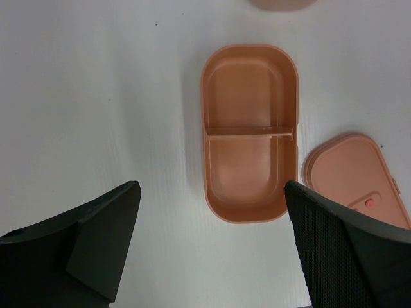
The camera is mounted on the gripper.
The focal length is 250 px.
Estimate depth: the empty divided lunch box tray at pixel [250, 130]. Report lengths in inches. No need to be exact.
11 inches, roughly.
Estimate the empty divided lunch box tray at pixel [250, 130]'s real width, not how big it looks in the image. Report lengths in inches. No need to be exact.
About 4 inches, judging by the image.
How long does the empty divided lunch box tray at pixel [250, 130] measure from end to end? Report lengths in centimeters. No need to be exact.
I make the empty divided lunch box tray at pixel [250, 130] about 19 centimeters.
